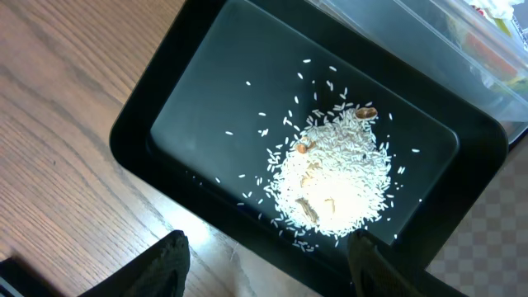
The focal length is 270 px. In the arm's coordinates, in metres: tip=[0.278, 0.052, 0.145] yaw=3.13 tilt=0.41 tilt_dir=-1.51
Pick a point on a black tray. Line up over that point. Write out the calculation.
Black tray: at (214, 107)
Spot straight below the gripper: (270, 177)
Error right in the image ≈ -0.053 m
Error up in the image ≈ 0.064 m
Image right, in the arm's axes = (cos(yaw), sin(yaw)) = (cos(3.13), sin(3.13)) = (-1.000, 0.012)
Image up, in the arm's axes = (-sin(yaw), cos(yaw)) = (-0.012, -1.000)
Move = error right * image right + error up * image up = -0.053 * (-1.000, 0.012) + 0.064 * (-0.012, -1.000) = (0.052, -0.065) m
Goal = tip + move = (0.278, 0.052) + (0.052, -0.065) = (0.330, -0.013) m
Distance to move = sqrt(0.052^2 + (-0.065)^2) = 0.083 m
Lined up before moving (within 0.02 m)? 0.083 >= 0.02, so no
